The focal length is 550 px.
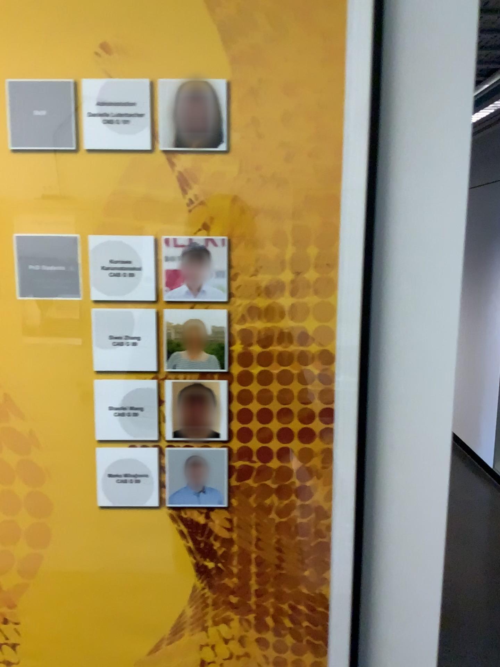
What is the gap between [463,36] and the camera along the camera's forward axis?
0.63 metres

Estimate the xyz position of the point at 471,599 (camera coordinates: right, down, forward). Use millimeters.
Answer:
(1070, 1313, 2656)

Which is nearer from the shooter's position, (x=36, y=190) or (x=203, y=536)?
(x=36, y=190)

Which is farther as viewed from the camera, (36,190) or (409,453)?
(409,453)

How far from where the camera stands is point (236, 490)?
68cm

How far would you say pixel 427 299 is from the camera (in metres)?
0.67

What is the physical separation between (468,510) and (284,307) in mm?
3278

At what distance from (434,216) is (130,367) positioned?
15.9 inches

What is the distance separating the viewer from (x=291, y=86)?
616mm

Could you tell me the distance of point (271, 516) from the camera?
0.69 meters

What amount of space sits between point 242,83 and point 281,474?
0.46 metres

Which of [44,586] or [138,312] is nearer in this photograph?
[138,312]

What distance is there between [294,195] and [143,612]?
1.82 feet

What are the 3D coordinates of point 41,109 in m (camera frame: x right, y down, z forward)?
(-0.23, -0.24, 0.62)

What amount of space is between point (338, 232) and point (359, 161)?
82mm

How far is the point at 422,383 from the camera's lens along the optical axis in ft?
2.24

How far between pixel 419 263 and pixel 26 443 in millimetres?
526

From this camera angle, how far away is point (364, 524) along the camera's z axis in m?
0.71

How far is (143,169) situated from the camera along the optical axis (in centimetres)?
63

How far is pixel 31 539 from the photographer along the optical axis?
2.29ft

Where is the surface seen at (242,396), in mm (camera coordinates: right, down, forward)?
(-8, 84, 667)
